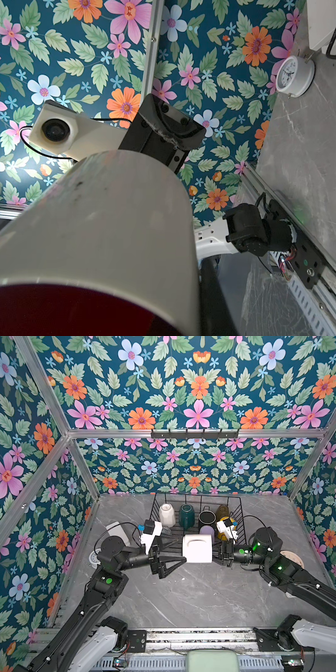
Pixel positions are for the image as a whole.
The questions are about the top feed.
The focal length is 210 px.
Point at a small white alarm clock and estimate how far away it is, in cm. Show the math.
Pixel: (295, 74)
Endpoints: (278, 70), (311, 82)
Size in the image = sqrt((311 - 278)^2 + (82 - 70)^2) = 35 px
Physical size: about 8.6 cm
Depth = focal length * physical size / size in the image = 210 * 8.6 / 35 = 51.6 cm
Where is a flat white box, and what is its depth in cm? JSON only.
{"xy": [331, 8], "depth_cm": 38.8}
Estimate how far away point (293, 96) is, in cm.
53.0
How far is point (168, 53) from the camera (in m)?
0.636
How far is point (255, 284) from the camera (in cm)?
58.1
